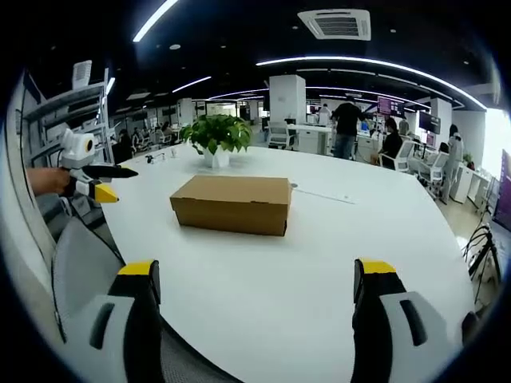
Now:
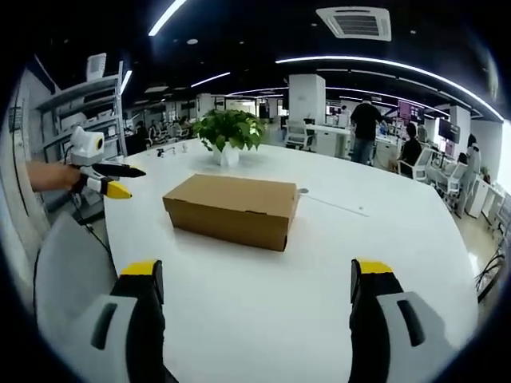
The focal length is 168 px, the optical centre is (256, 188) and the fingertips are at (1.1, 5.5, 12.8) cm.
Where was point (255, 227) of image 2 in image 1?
[257, 215]
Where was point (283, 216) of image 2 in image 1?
[283, 204]
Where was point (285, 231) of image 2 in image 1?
[285, 217]
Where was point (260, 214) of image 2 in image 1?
[263, 203]
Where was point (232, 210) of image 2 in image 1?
[238, 202]
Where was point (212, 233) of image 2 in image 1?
[218, 226]
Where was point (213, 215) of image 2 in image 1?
[220, 208]
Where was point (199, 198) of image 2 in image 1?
[204, 195]
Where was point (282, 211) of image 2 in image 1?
[281, 199]
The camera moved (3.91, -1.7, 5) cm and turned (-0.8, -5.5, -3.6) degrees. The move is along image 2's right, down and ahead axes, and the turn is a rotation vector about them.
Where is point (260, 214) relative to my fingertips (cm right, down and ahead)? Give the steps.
Same point in image 1: (263, 203)
Lens distortion: small
Without the rotation = (263, 203) rotated by (0.8, 5.5, 3.6) degrees = (278, 202)
Parallax in x = 278 - 260 = 18 px
Pixels from centre = 278 - 256 = 22 px
Depth = (focal length * move right - pixels from centre * move ahead) / parallax = (168 * 3.91 - 22 * 5) / 18 = (656.88 - 110) / 18 = 546.88 / 18 = 30.4 cm
Right of the camera = (x - centre x) * depth / focal length = (260 - 256) * 30.4 / 168 = 0.7 cm
Down from the camera = (y - centre y) * depth / focal length = (214 - 188) * 30.4 / 168 = 4.7 cm
From the fingertips = (right, down, depth) - fingertips = (0.7, 4.7, 30.4) - (1.1, 5.5, 12.8) = (-0.4, -0.8, 17.6) cm
If I closed now, would that point be between the fingertips? no
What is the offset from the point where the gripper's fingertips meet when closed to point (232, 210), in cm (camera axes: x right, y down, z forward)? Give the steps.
Same point in image 1: (238, 202)
Lens distortion: small
Without the rotation = (238, 202) rotated by (0.8, 5.5, 3.6) degrees = (253, 199)
Parallax in x = 253 - 232 = 21 px
Pixels from centre = 253 - 256 = -3 px
Depth = (focal length * move right - pixels from centre * move ahead) / parallax = (168 * 3.91 - (-3) * 5) / 21 = (656.88 - (-15)) / 21 = 671.88 / 21 = 32.0 cm
Right of the camera = (x - centre x) * depth / focal length = (232 - 256) * 32.0 / 168 = -4.6 cm
Down from the camera = (y - centre y) * depth / focal length = (210 - 188) * 32.0 / 168 = 4.2 cm
From the fingertips = (right, down, depth) - fingertips = (-4.6, 4.2, 32.0) - (1.1, 5.5, 12.8) = (-5.7, -1.3, 19.2) cm
If I closed now, would that point be between the fingertips? no
